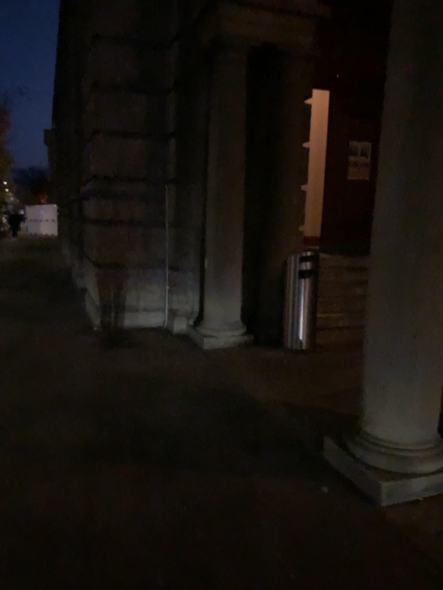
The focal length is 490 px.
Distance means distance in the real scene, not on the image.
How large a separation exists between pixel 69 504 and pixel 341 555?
1.29 m

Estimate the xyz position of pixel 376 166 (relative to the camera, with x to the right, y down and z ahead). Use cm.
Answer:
(81, -64, 257)

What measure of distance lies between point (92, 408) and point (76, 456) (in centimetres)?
72

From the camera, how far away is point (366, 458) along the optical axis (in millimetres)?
2631

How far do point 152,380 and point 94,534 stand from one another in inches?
80.9

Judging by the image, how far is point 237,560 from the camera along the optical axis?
2.05 meters

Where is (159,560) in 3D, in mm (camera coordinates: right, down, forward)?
(-253, 1122, 2043)

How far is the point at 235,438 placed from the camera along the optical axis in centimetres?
315

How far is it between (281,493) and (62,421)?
1604mm

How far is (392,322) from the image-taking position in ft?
8.38

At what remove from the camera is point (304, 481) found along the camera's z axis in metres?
2.65

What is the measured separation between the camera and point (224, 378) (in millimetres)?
4316

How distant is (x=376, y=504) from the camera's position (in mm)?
2445

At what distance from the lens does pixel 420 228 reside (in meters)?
2.39

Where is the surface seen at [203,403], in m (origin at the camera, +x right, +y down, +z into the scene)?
(-0.13, 0.86, 3.72)

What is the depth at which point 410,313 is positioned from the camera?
8.13 ft

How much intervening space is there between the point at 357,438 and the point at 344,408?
3.20 ft
